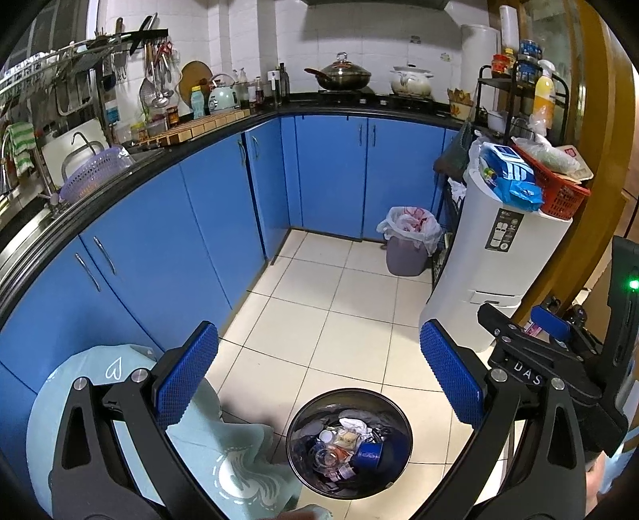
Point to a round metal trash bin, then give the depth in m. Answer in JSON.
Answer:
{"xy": [299, 418], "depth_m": 0.380}

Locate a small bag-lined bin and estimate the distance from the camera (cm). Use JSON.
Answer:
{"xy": [408, 244], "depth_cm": 111.8}

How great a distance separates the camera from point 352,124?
3.429 ft

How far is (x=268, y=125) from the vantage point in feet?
3.38

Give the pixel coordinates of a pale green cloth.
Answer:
[51,414]

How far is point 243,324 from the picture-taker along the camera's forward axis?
1064 mm

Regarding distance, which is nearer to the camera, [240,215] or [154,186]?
[154,186]

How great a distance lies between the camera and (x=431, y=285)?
3.986 ft

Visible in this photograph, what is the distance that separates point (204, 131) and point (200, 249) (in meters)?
0.41

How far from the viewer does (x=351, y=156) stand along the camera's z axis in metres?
1.16

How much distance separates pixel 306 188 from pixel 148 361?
121.7 cm

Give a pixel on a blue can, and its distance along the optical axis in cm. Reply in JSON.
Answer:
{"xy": [370, 454], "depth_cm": 43.4}

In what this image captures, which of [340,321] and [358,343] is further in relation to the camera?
[340,321]

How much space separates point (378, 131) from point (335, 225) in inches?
24.53

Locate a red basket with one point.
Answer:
[560,188]

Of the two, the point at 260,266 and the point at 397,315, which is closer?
the point at 397,315

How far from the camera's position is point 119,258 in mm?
468

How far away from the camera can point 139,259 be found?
0.54 metres

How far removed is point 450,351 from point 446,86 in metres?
1.74

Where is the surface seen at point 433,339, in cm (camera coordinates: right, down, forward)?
(5.0, 3.5, 9.6)

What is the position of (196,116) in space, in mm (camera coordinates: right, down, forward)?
(-712, -828, 1127)

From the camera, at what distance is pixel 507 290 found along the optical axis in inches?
25.19
